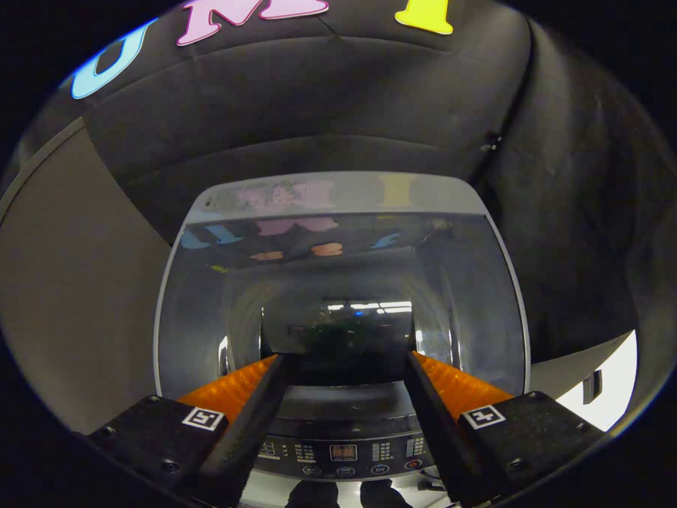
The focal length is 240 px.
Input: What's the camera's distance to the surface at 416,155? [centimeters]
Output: 66.1 cm
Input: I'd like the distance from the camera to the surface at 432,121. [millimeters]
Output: 557 mm
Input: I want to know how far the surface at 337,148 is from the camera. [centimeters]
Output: 61.3 cm
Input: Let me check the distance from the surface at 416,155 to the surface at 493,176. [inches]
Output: 11.4 in
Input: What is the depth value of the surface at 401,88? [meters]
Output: 0.466 m
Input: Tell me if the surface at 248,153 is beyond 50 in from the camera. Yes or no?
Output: no
